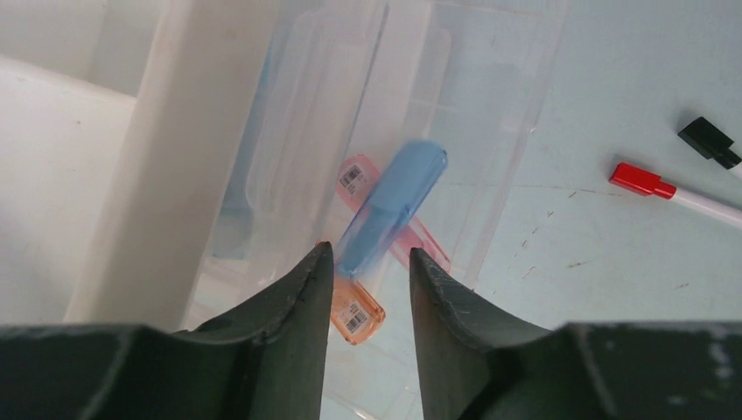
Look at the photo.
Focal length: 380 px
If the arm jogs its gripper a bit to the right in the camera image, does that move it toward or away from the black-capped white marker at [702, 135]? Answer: toward
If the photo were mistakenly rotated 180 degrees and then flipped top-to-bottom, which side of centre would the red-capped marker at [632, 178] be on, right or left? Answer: left
